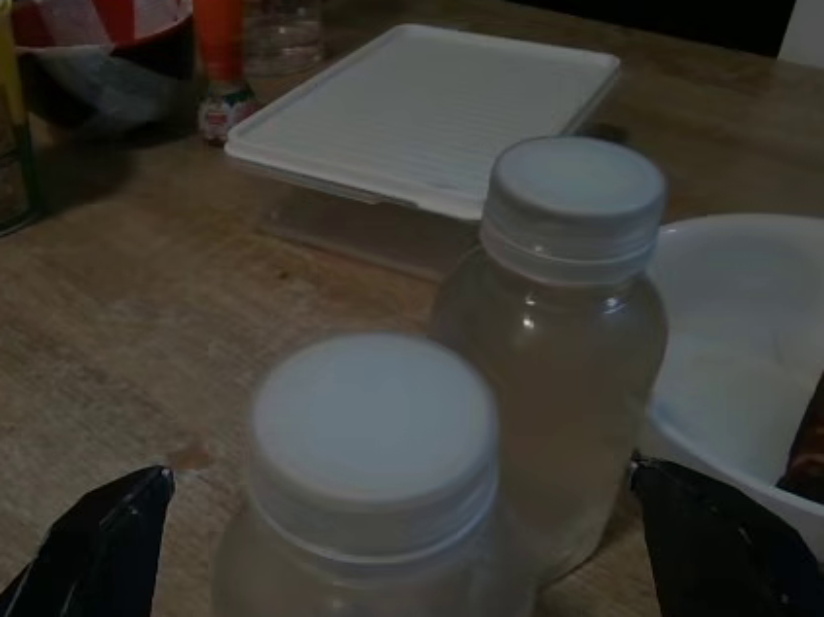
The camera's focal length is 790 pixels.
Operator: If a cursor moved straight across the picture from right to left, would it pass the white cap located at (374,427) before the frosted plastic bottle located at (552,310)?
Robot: No.
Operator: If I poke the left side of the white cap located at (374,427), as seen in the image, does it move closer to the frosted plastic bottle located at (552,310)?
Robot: Yes.
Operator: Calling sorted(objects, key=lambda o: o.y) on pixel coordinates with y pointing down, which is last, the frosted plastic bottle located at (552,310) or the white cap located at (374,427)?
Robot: The white cap.
